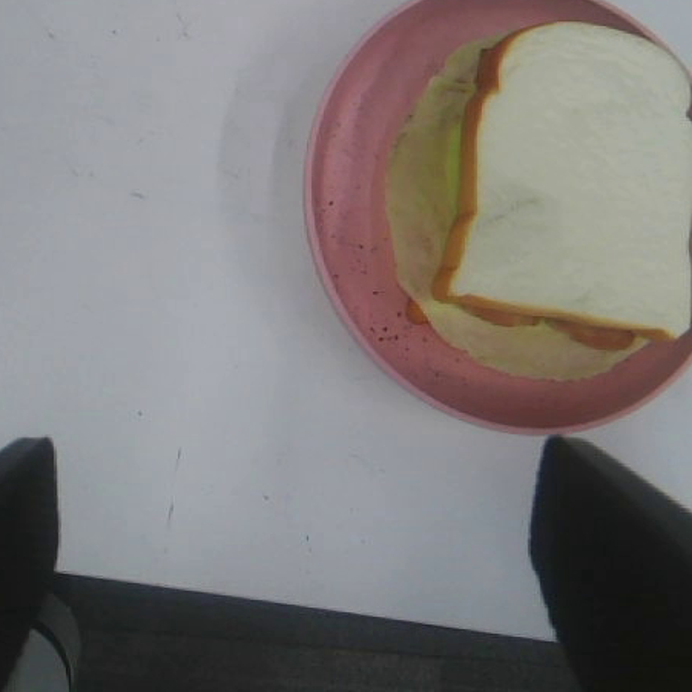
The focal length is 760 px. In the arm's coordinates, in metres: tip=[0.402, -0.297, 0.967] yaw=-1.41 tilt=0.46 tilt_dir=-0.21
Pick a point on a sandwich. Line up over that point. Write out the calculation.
Sandwich: pixel (571, 178)
Spot straight below the gripper: (197, 395)
Gap right in the picture ~ 0.153 m
Gap up in the picture ~ 0.094 m
Picture right, in the arm's axes = (cos(yaw), sin(yaw)) = (cos(-1.41), sin(-1.41)) = (0.160, -0.987)
Picture up, in the arm's axes = (-sin(yaw), cos(yaw)) = (0.987, 0.160)
Move = gap right * picture right + gap up * picture up = 0.153 * (0.160, -0.987) + 0.094 * (0.987, 0.160) = (0.117, -0.136) m
Goal = tip + move = (0.402, -0.297) + (0.117, -0.136) = (0.519, -0.433) m
Length of the move = sqrt(0.117**2 + (-0.136)**2) = 0.179 m
Lined up already (within 0.02 m)? 0.179 >= 0.02, so no
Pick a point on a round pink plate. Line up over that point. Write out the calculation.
Round pink plate: pixel (353, 187)
Spot straight below the gripper: (197, 395)
Gap right in the picture ~ 0.071 m
Gap up in the picture ~ 0.096 m
Picture right, in the arm's axes = (cos(yaw), sin(yaw)) = (cos(-1.41), sin(-1.41)) = (0.160, -0.987)
Picture up, in the arm's axes = (-sin(yaw), cos(yaw)) = (0.987, 0.160)
Move = gap right * picture right + gap up * picture up = 0.071 * (0.160, -0.987) + 0.096 * (0.987, 0.160) = (0.106, -0.055) m
Goal = tip + move = (0.402, -0.297) + (0.106, -0.055) = (0.508, -0.352) m
Length of the move = sqrt(0.106**2 + (-0.055)**2) = 0.119 m
Lined up already (within 0.02 m)? 0.119 >= 0.02, so no
